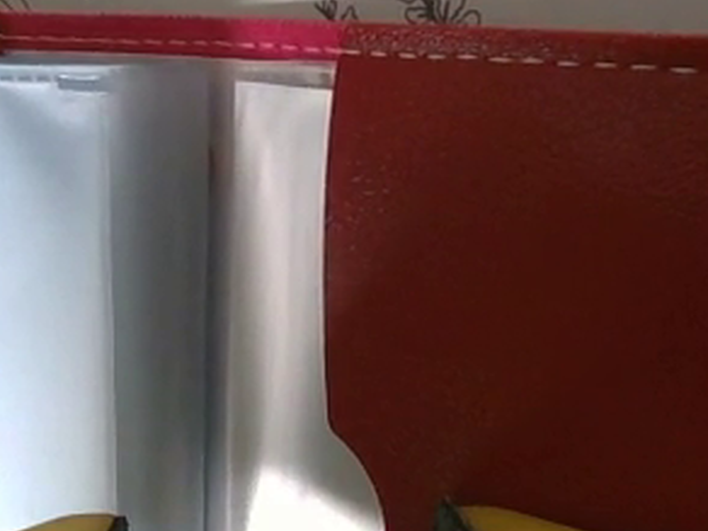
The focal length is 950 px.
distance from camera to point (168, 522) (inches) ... 4.2
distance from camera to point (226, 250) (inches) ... 4.0
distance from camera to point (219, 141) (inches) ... 3.9
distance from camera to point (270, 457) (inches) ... 4.0
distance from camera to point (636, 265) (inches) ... 3.1
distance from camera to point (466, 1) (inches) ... 3.5
